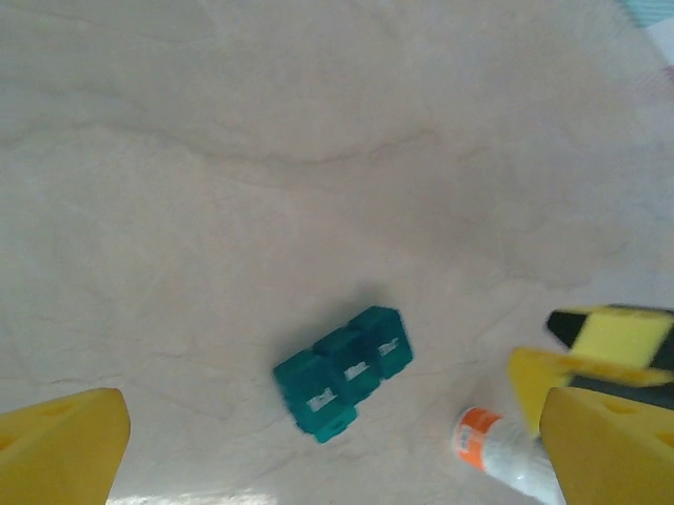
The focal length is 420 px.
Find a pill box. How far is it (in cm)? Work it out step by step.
Position in the image: (342, 369)
Opposite edges: (326, 335), (366, 397)
Span in the image = sqrt((366 - 326)**2 + (397 - 335)**2) = 74 px
Real span ~ 4.4 cm
Distance from the camera = focal length * real span / span in the image = 420 * 4.4 / 74 = 25.0 cm
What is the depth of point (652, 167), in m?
0.52
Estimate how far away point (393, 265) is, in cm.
28.7
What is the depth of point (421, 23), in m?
0.29
